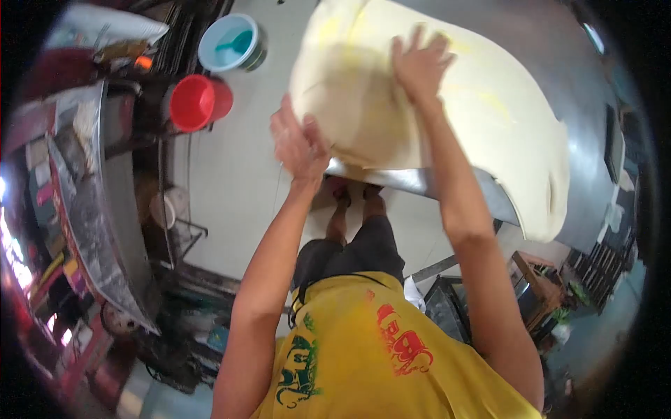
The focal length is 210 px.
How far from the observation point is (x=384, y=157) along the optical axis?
0.36 metres

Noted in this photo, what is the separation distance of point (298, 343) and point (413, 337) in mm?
151

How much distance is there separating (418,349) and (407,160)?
31.0 cm

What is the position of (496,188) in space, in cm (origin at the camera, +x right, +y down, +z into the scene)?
(42.3, -5.7, 40.0)

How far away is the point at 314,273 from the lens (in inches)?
25.91

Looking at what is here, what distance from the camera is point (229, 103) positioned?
1085 mm

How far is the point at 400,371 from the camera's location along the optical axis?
0.17 metres

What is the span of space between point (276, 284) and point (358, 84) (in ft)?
1.12

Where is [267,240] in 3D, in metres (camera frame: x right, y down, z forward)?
(-0.086, 0.043, 0.310)

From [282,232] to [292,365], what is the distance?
0.618 feet

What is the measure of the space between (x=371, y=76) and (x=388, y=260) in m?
0.49

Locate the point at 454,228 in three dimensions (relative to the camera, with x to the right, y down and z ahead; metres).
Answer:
(0.190, 0.024, 0.271)

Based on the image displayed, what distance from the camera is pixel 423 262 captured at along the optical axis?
158.0 cm

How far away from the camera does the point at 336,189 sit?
1281 mm

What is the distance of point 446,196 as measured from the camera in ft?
0.94

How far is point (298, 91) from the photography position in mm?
303

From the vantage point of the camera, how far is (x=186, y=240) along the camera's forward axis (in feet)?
4.79
